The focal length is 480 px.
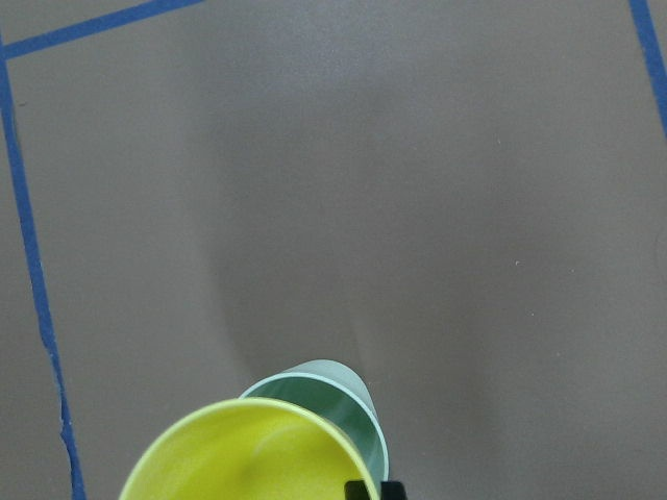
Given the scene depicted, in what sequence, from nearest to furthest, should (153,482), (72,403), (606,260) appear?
(153,482) → (606,260) → (72,403)

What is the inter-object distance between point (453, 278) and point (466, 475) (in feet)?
0.388

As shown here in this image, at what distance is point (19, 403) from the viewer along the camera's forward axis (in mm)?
318

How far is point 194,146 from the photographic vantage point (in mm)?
311

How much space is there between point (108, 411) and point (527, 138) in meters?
0.316

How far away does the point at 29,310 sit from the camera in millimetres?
319

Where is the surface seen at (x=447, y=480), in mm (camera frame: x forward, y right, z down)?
(289, 69, 140)

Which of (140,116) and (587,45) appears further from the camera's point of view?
(140,116)

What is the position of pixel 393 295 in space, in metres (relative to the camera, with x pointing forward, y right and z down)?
(0.296, 0.037, 0.029)

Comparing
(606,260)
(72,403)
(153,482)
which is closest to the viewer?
(153,482)

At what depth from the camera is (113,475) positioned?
0.310m

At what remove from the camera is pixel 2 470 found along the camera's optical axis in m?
0.318

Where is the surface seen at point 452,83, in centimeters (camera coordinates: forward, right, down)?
(29.6, 7.3, -10.1)

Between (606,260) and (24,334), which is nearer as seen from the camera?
(606,260)

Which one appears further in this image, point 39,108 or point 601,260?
point 39,108

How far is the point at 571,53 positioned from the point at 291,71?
6.76 inches

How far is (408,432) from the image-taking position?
29.3 centimetres

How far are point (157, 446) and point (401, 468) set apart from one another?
168 mm

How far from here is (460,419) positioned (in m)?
0.290

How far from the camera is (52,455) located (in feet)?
1.032

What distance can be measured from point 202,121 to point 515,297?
225 millimetres

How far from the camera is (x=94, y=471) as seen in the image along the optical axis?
1.022 ft

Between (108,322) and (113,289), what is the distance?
0.072ft
